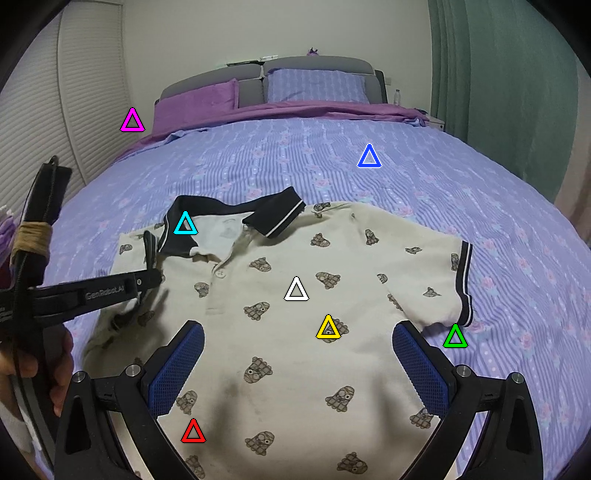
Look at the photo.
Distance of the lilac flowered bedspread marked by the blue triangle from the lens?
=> approximately 43 cm
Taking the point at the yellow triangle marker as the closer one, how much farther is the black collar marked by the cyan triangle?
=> approximately 11 cm
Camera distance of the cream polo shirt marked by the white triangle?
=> approximately 21 cm
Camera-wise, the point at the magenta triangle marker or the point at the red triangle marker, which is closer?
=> the point at the red triangle marker
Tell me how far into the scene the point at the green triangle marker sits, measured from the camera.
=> approximately 16 cm
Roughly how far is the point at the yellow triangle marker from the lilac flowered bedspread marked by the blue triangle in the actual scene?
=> approximately 38 cm
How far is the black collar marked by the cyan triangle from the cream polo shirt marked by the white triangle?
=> approximately 19 cm
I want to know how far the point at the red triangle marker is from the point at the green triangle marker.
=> approximately 24 cm
